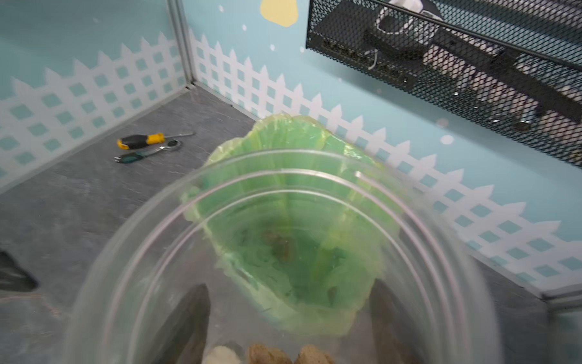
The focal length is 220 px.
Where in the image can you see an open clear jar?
[281, 174]

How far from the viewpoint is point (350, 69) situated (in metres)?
0.500

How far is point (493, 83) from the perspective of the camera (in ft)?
0.867

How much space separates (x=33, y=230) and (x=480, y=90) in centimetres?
79.6

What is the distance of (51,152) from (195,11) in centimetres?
54.8

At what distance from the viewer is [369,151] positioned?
23.22 inches

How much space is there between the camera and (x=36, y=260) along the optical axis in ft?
1.298

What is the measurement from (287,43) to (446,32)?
1.213ft

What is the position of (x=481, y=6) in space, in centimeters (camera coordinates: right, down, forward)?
(25.0, -21.4, 29.0)

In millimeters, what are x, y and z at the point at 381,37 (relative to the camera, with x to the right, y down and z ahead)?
(117, -175, 284)

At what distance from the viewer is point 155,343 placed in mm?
63

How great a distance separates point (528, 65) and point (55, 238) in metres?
0.795

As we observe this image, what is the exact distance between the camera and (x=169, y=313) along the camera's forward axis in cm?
21.7

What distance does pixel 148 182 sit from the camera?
0.524 meters

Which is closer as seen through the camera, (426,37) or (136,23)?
(426,37)

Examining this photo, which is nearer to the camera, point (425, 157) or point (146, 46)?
point (425, 157)

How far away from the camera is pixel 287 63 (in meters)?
0.574

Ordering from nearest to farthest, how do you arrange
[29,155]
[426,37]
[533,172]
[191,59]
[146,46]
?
[426,37] → [533,172] → [29,155] → [146,46] → [191,59]
